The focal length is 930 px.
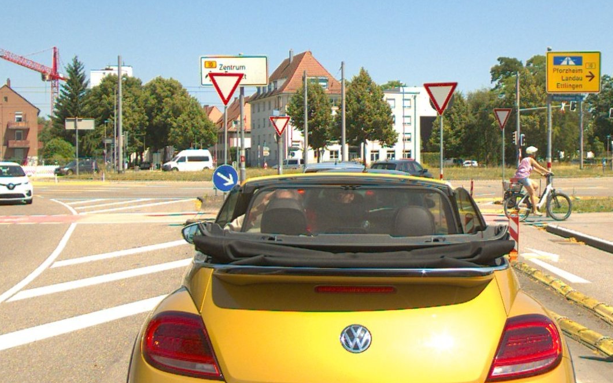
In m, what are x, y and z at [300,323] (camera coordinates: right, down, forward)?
(-0.02, 0.45, 3.39)

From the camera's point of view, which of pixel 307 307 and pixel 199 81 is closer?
pixel 307 307

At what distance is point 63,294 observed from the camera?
11.2m

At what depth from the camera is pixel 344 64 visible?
76.2m

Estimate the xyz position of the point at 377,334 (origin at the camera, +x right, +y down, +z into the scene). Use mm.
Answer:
(259, 496, 3397)

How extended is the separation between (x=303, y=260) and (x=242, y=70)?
22191 millimetres

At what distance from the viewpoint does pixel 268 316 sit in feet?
11.2

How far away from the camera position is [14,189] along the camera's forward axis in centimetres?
3603

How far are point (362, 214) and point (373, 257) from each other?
0.99 meters

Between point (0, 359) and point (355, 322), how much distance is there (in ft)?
16.2

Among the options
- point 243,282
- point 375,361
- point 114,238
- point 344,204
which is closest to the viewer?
point 375,361

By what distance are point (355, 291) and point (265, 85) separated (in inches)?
877

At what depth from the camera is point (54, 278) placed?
42.0 ft

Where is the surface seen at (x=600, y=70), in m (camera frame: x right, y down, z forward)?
(8.80, -3.47, 27.42)

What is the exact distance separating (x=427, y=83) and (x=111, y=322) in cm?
1376

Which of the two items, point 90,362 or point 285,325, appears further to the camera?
point 90,362

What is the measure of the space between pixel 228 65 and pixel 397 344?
22.6 meters

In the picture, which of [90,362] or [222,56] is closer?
[90,362]

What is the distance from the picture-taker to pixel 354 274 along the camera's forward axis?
3.38 metres

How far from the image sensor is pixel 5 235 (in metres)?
20.9

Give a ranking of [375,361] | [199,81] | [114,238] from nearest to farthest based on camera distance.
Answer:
[375,361] → [114,238] → [199,81]

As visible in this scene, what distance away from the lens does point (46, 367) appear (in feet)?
23.3

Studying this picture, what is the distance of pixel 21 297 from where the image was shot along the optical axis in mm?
11026
